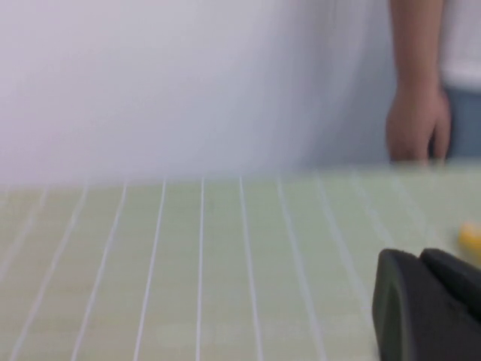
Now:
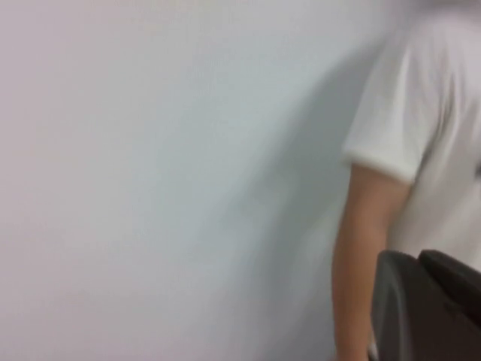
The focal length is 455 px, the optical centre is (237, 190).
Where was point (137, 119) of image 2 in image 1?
out of view
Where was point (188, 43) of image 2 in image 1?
out of view
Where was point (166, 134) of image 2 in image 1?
out of view
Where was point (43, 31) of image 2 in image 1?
out of view
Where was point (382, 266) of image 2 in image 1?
on the gripper
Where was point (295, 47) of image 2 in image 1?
out of view
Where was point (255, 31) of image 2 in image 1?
out of view
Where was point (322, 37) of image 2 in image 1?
out of view
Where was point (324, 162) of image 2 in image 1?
out of view
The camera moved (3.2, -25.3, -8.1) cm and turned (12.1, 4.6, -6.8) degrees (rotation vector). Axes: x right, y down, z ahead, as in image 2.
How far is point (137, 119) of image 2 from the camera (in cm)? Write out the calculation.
Same point in image 1: out of view, so can't triangulate
Depth ≈ 61.7 cm
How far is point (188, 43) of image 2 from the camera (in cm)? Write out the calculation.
Same point in image 1: out of view, so can't triangulate
Depth ≈ 59.2 cm
